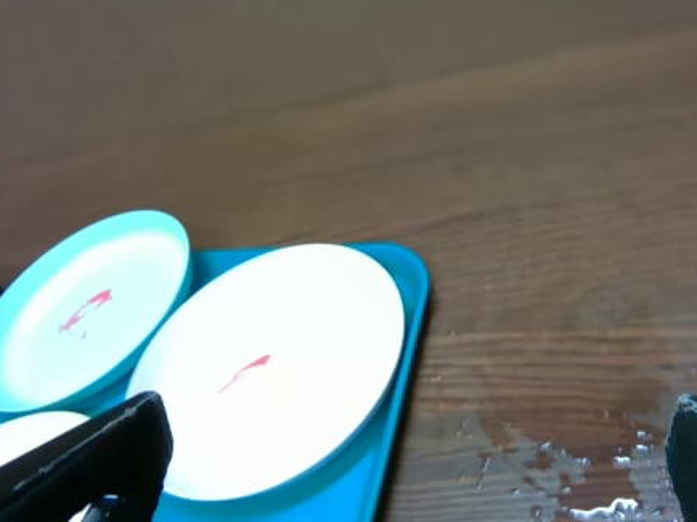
Operator: State the distance between the gripper fingertips and the white plate at 269,368. Measure in cm. A rough figure will do. Return JSON.
Robot: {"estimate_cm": 27}
